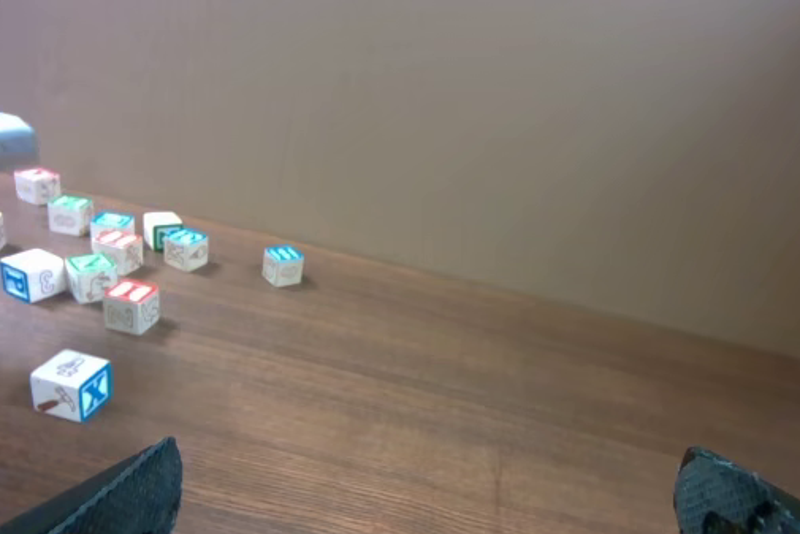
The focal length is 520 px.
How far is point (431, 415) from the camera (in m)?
0.40
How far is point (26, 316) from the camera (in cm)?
38.9
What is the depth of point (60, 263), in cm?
41.9
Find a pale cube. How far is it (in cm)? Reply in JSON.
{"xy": [73, 379], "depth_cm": 30.4}
